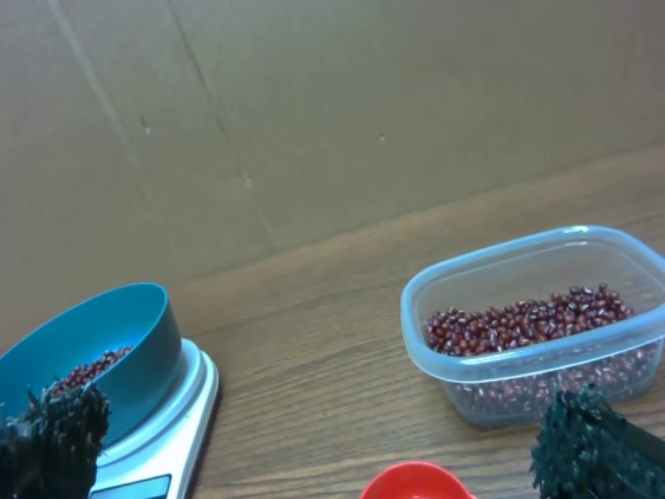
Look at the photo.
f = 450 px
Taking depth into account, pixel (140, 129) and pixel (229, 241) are 8 inches apart.
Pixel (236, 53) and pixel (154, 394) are 16 inches apart.
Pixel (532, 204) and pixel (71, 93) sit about 24 inches from each other.
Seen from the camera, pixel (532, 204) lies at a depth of 21 inches.
